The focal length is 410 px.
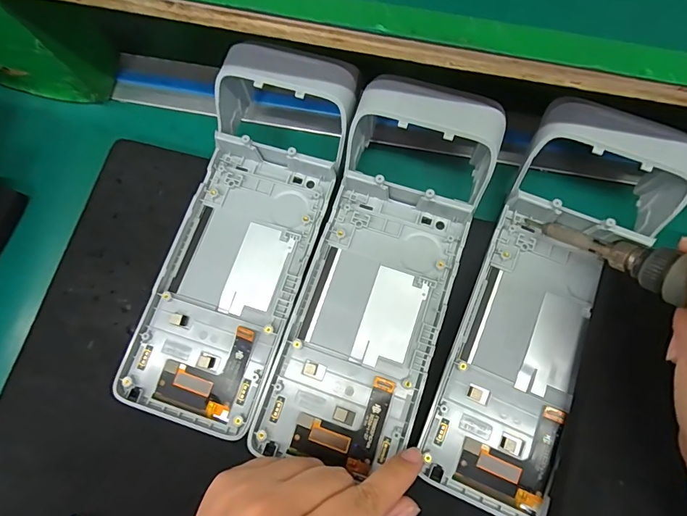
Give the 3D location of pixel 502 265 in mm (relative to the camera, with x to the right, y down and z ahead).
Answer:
(92, 4, 238)

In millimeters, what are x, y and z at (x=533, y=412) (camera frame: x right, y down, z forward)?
(101, 82, 217)

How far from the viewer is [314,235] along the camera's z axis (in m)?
0.245

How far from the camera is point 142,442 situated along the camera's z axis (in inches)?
8.67

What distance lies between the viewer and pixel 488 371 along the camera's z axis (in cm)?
22.4

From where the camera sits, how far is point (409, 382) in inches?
8.70

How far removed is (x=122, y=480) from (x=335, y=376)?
0.123 meters

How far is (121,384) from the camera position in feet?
0.732

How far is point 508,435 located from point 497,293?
0.075m

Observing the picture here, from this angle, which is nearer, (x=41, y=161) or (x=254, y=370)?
(x=254, y=370)

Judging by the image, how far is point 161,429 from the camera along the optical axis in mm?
221

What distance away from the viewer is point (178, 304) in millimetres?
237

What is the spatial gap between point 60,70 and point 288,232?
0.181 meters

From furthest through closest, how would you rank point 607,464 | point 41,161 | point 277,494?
point 41,161 > point 607,464 > point 277,494

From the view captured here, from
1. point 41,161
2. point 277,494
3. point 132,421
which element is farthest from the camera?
point 41,161

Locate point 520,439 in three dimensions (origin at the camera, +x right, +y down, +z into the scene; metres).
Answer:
(0.092, 0.095, 0.213)

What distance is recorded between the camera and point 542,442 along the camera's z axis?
0.213 meters

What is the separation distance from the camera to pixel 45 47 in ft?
0.793

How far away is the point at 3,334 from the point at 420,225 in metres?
0.286

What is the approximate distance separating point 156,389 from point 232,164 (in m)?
0.141

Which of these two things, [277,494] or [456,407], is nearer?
[277,494]

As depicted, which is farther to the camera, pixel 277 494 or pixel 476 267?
pixel 476 267

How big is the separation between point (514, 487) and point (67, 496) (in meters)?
0.230
